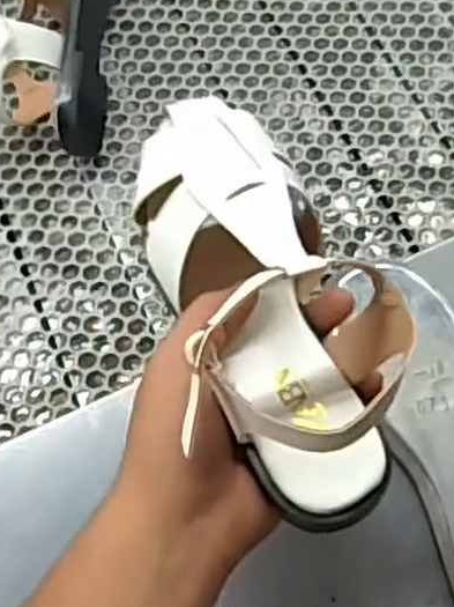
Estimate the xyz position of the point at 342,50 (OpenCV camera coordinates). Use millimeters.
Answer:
(95, -209, 675)

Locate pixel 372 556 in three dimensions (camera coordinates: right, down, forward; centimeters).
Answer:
(9.1, 15.7, 52.6)

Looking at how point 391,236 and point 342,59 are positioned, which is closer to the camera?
point 391,236

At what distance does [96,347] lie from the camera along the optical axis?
596 millimetres

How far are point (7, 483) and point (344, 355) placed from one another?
243 millimetres

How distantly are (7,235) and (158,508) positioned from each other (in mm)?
324

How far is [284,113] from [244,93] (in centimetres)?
3.9

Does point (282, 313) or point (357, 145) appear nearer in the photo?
point (282, 313)

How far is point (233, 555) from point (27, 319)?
0.931 feet

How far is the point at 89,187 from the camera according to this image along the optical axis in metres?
0.64

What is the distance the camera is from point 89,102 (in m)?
0.66

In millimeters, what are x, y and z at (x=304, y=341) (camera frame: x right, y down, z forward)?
(40, 20, 433)

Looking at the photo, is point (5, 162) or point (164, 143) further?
point (5, 162)

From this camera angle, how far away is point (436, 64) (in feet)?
2.18

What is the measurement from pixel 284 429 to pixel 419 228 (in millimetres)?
296

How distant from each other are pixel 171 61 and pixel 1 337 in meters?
0.26

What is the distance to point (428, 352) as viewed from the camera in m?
0.54

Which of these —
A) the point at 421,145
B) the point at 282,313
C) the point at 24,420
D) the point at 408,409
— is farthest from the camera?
the point at 421,145

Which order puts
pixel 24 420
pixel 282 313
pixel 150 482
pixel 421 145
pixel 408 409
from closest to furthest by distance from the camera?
pixel 150 482, pixel 282 313, pixel 408 409, pixel 24 420, pixel 421 145

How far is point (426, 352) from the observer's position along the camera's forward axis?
0.54 m

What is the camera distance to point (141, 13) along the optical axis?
2.300ft

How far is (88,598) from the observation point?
0.37 metres

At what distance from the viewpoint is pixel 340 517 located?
0.39 m
